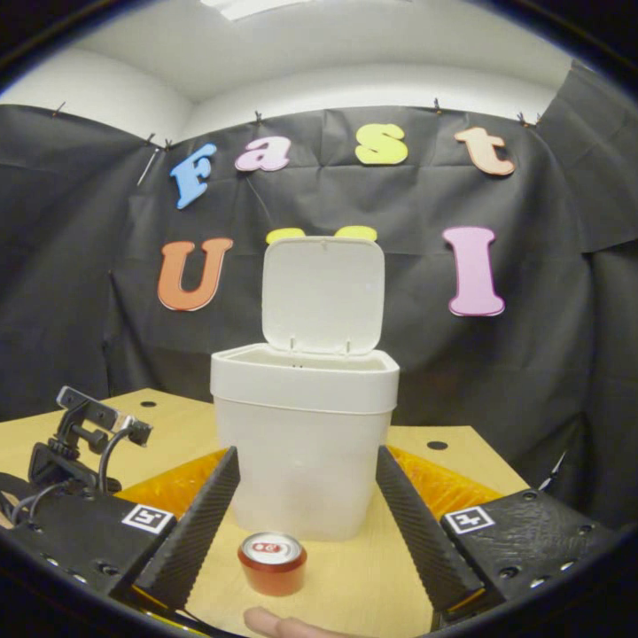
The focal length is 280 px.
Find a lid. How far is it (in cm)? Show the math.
Position in the image: (322, 271)
Edge pixels: (261, 295), (383, 295)
Size in pixels = 383 - 261 = 122 px
True size ≈ 19.1 cm
Depth = focal length × true size / size in pixels = 280 × 19.1 / 122 = 43.8 cm
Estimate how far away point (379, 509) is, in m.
0.370
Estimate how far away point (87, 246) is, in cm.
82.9
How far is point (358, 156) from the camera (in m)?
0.819
